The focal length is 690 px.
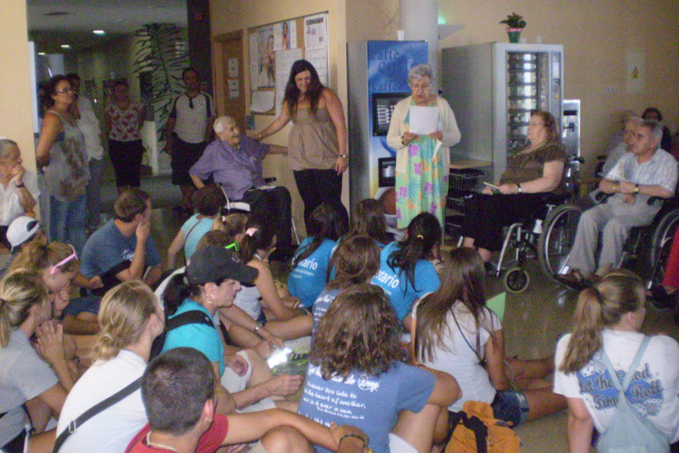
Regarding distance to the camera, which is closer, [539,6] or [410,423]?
[410,423]

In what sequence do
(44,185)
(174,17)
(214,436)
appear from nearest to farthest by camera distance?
(214,436) < (44,185) < (174,17)

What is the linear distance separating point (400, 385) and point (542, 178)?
3.29 metres

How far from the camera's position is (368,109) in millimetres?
6016

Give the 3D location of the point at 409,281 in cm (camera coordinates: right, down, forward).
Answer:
(35, 28, 346)

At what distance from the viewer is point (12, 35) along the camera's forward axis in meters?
4.35

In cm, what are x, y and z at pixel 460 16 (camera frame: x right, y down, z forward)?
(124, -215, 707)

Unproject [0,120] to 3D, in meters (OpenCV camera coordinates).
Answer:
(-2.14, -0.67, 4.36)

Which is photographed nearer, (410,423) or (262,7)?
(410,423)

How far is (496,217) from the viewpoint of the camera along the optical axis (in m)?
5.04

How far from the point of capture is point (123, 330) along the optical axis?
2119 mm

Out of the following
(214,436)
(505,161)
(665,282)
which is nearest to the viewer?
(214,436)

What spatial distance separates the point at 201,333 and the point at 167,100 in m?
11.5

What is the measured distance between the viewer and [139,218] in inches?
152

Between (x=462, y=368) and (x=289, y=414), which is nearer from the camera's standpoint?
(x=289, y=414)

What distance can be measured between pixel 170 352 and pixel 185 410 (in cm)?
16

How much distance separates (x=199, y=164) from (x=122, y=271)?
2090 mm

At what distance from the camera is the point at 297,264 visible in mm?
3951

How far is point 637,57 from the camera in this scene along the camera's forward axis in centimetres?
844

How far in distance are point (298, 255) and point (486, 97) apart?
3315 millimetres

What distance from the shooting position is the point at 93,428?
191cm

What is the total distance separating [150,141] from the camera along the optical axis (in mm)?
13453

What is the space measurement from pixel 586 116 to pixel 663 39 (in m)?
1.59
